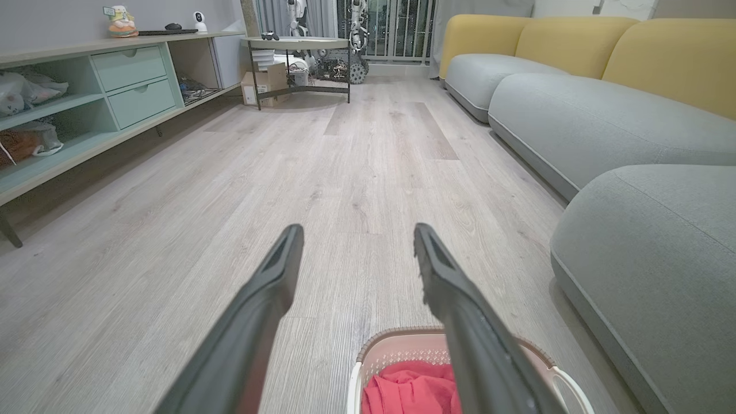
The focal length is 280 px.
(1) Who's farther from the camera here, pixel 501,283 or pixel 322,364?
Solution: pixel 501,283
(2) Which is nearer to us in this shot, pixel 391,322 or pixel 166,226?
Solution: pixel 391,322
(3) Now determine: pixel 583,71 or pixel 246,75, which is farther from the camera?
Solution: pixel 246,75
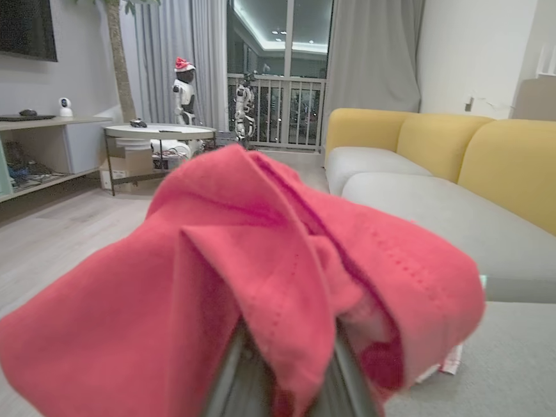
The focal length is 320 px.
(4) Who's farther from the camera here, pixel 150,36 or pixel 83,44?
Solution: pixel 150,36
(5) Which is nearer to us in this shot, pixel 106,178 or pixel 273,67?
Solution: pixel 106,178
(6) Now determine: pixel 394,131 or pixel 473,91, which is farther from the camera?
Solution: pixel 394,131
